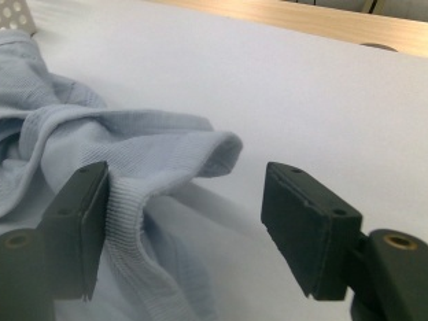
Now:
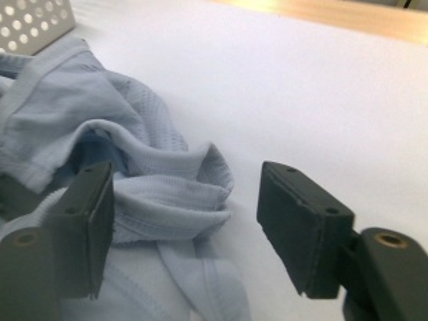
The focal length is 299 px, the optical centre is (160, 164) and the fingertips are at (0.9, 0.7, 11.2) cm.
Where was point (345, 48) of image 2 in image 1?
[287, 47]
